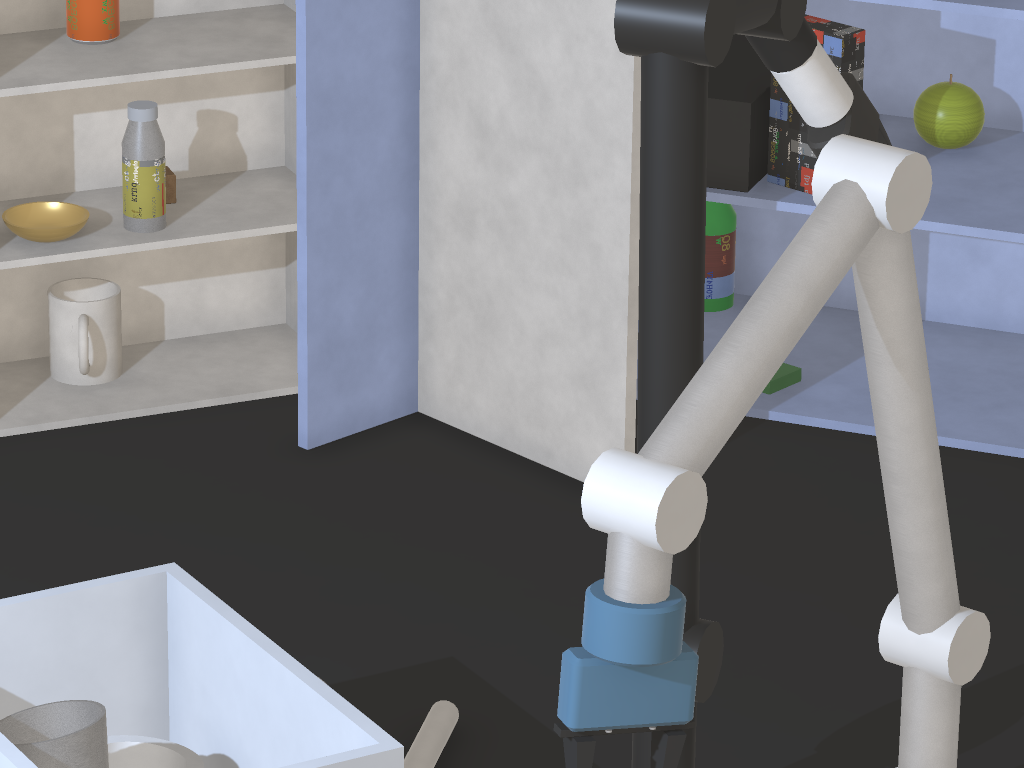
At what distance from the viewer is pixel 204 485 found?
4116mm

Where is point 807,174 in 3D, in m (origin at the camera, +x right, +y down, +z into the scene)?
(0.294, -0.208, 4.229)

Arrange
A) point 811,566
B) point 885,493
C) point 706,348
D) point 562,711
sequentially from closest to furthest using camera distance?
point 562,711
point 885,493
point 811,566
point 706,348

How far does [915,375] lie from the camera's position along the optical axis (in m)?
3.247

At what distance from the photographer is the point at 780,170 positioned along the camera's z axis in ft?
13.950

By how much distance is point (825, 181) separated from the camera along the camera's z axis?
124.57 inches

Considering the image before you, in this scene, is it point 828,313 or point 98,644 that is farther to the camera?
point 828,313

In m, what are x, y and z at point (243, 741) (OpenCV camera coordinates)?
(-0.209, 0.278, 3.305)

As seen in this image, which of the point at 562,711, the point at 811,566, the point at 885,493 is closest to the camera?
the point at 562,711

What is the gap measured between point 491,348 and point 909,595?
2.983 feet

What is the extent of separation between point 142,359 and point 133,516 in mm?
398

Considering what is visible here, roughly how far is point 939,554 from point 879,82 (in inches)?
48.02

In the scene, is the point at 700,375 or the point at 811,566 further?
the point at 811,566

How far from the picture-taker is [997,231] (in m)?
4.139

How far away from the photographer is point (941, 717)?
3412mm

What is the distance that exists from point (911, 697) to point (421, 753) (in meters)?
0.413

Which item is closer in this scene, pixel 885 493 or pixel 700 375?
pixel 700 375

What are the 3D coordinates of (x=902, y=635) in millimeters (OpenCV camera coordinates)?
(312, 201, 3394)

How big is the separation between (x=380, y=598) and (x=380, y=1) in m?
0.610

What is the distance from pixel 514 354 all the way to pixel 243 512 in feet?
1.043

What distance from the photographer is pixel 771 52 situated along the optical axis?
3582mm

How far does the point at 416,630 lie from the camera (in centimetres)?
380.8

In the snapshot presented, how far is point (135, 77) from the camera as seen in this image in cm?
415.4
